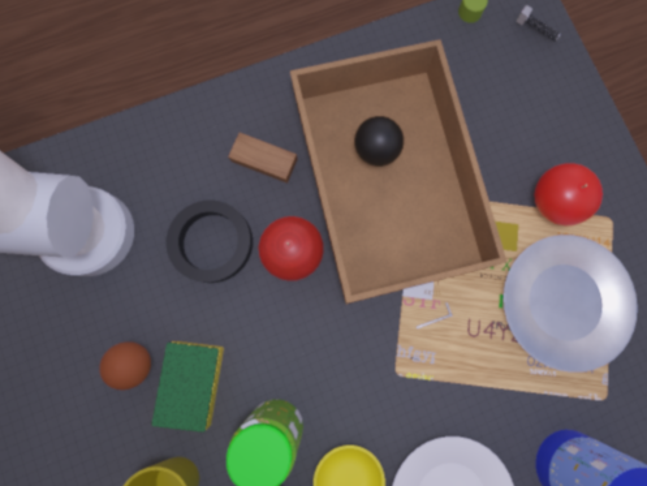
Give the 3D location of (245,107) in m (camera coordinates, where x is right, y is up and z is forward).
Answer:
(-0.109, 0.191, 0.685)

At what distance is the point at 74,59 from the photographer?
53.22 inches

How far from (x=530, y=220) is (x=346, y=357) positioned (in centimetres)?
31.4

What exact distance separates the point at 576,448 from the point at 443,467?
0.160 meters

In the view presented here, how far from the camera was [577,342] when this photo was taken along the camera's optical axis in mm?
620

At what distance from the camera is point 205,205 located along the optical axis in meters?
0.641

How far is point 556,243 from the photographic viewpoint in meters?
0.630

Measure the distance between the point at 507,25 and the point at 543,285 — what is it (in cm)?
38.8

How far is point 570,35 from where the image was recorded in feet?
2.256

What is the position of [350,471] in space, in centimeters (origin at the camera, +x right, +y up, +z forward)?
(3.5, -28.4, 60.9)

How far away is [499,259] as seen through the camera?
1.867 ft

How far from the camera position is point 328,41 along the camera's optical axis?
0.696m

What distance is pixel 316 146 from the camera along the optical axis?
670mm

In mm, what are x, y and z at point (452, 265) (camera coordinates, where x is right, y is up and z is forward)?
(175, -30, 642)

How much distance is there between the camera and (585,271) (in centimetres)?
63.4

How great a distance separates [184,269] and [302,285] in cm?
15.2

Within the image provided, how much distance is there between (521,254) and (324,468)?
1.219 feet
